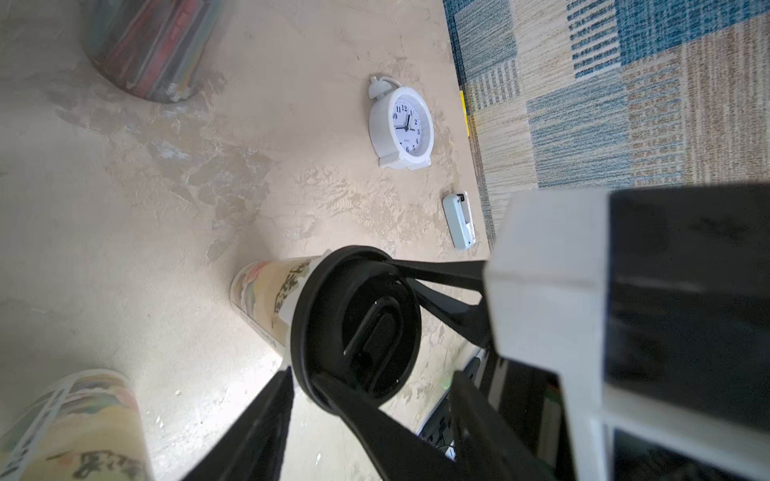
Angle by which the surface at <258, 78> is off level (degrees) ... 0
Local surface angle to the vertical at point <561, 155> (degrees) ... 0
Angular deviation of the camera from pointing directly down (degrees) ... 43
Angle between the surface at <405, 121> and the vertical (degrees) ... 82
